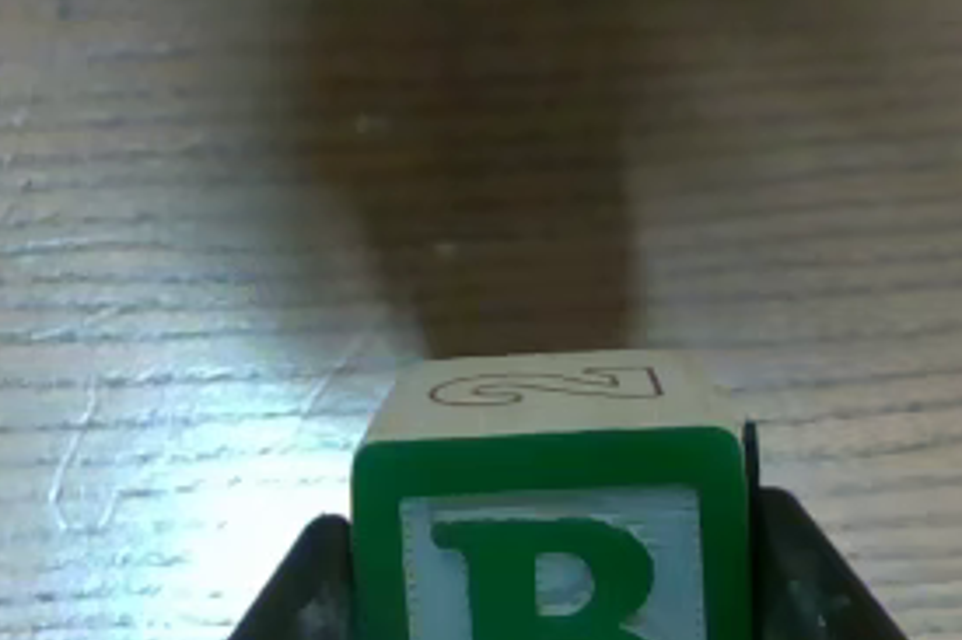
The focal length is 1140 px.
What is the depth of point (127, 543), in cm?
14.1
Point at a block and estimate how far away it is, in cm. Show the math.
Position in the image: (547, 480)
Edges: (359, 589), (747, 574)
Apparent size = √((747 − 359)² + (589 − 574)²) = 388 px
True size ≈ 2.9 cm
Depth = focal length × true size / apparent size = 1140 × 2.9 / 388 = 8.5 cm
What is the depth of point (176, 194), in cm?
13.6
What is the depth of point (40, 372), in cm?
13.8
